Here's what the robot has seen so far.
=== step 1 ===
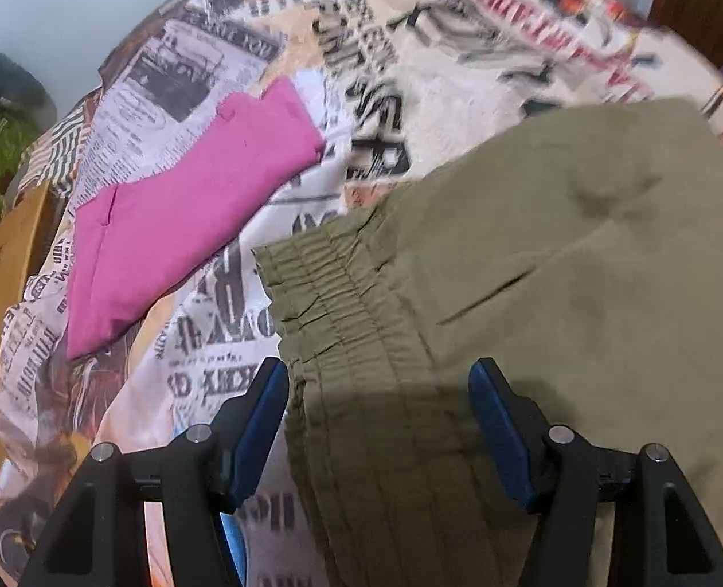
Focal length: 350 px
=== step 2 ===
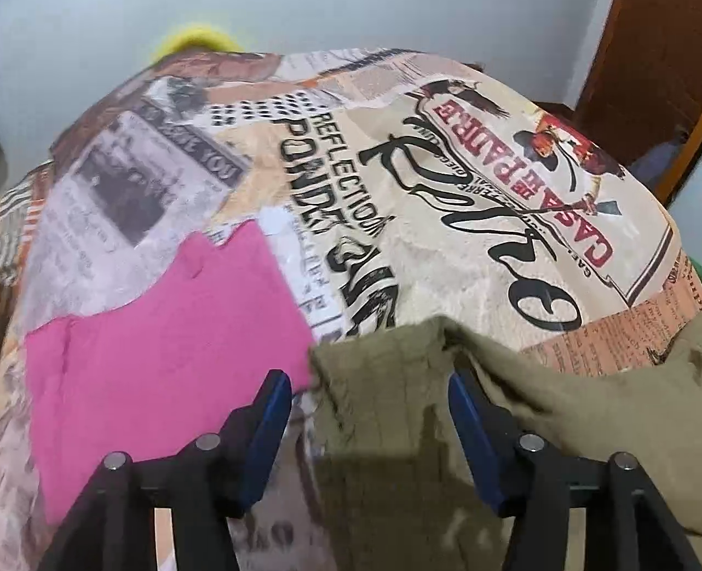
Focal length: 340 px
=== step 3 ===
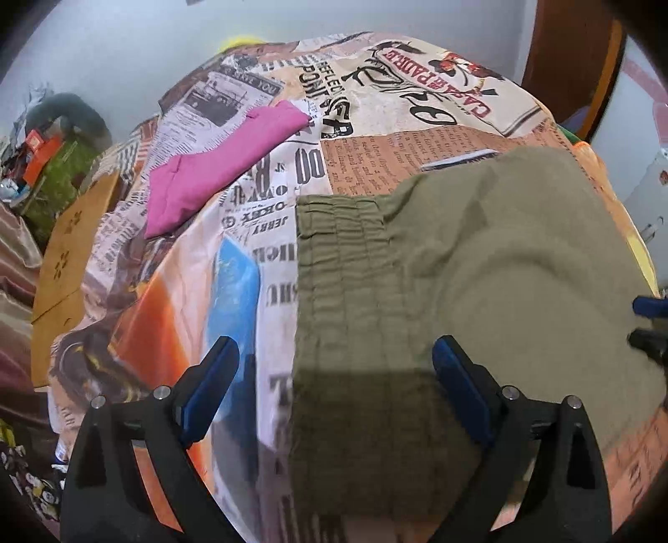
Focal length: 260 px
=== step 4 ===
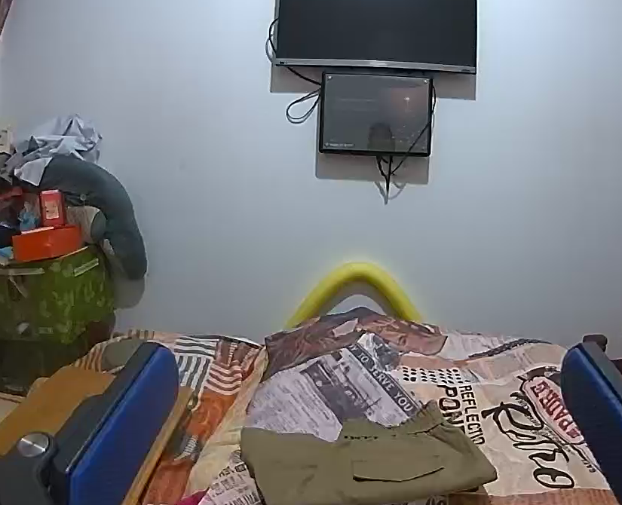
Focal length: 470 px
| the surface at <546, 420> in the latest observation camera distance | 719 mm |
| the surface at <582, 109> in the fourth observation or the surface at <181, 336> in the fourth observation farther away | The surface at <582, 109> in the fourth observation |
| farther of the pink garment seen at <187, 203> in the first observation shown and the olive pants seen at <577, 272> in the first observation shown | The pink garment |
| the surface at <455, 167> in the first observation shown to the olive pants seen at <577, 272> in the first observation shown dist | 90 mm |
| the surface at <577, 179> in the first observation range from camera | 161 mm |
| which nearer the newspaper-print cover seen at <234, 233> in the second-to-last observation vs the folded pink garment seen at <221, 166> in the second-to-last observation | The newspaper-print cover |
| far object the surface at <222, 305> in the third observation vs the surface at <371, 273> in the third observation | The surface at <222, 305> in the third observation |
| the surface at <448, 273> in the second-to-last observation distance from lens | 138 mm |
